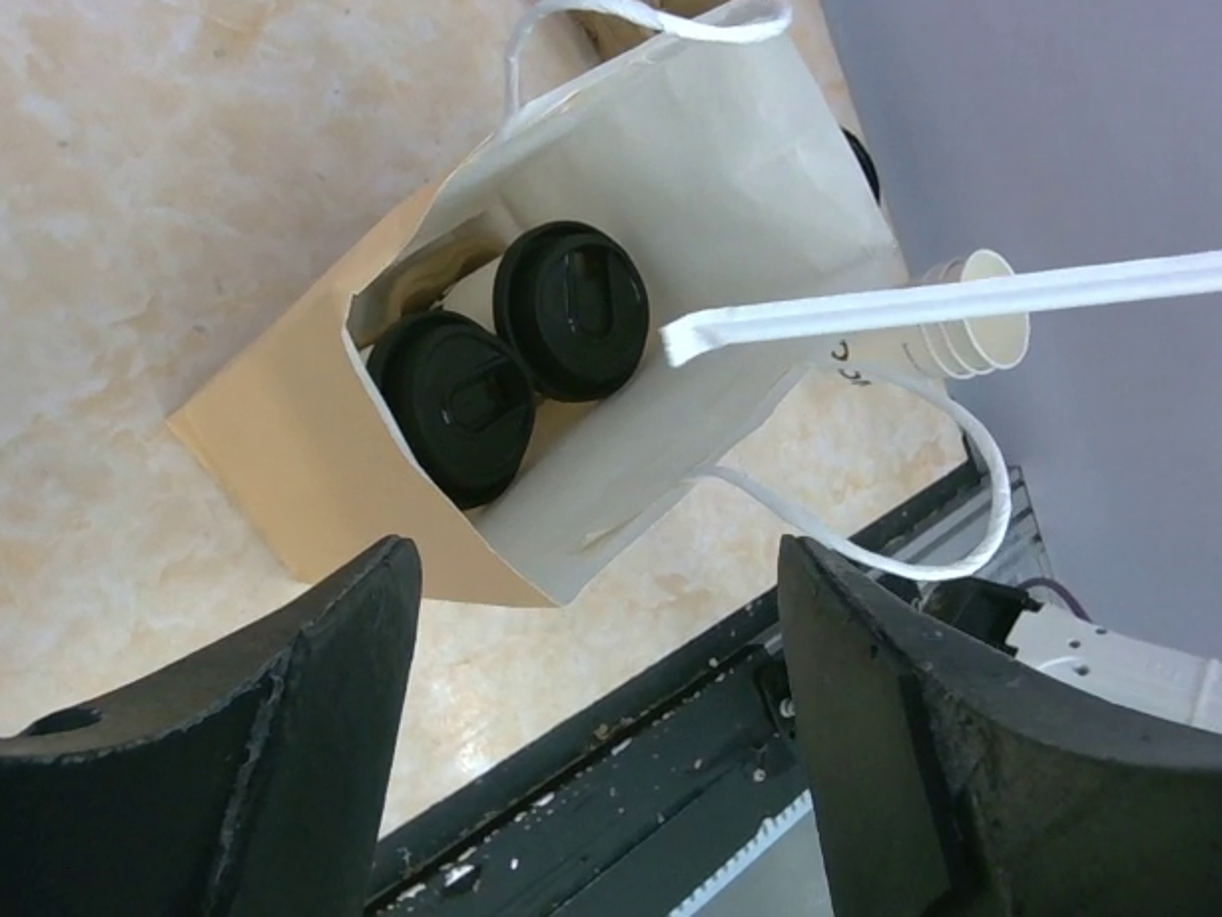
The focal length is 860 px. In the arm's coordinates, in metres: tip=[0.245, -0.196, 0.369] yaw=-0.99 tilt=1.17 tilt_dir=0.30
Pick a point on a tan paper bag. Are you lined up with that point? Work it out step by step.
Tan paper bag: pixel (684, 150)
Going straight down, the gripper lands at: (212, 595)
Gap right in the picture ~ 0.142 m
Gap up in the picture ~ 0.194 m
Picture right, in the arm's axes = (cos(yaw), sin(yaw)) = (cos(-0.99), sin(-0.99)) = (0.549, -0.836)
Picture up, in the arm's axes = (-sin(yaw), cos(yaw)) = (0.836, 0.549)
Move = gap right * picture right + gap up * picture up = 0.142 * (0.549, -0.836) + 0.194 * (0.836, 0.549) = (0.240, -0.012) m
New position = tip + move = (0.245, -0.196) + (0.240, -0.012) = (0.485, -0.208) m
Length of the move = sqrt(0.240**2 + (-0.012)**2) = 0.240 m
Lined up (within 0.02 m)? 0.240 >= 0.02, so no
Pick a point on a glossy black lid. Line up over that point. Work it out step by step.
Glossy black lid: pixel (449, 377)
Going straight down, the gripper lands at: (212, 595)
Gap right in the picture ~ 0.060 m
Gap up in the picture ~ 0.089 m
Picture right, in the arm's axes = (cos(yaw), sin(yaw)) = (cos(-0.99), sin(-0.99)) = (0.549, -0.836)
Picture up, in the arm's axes = (-sin(yaw), cos(yaw)) = (0.836, 0.549)
Move = gap right * picture right + gap up * picture up = 0.060 * (0.549, -0.836) + 0.089 * (0.836, 0.549) = (0.107, -0.001) m
New position = tip + move = (0.245, -0.196) + (0.107, -0.001) = (0.352, -0.197) m
Length of the move = sqrt(0.107**2 + (-0.001)**2) = 0.107 m
Already lined up (within 0.02 m)? 0.107 >= 0.02, so no
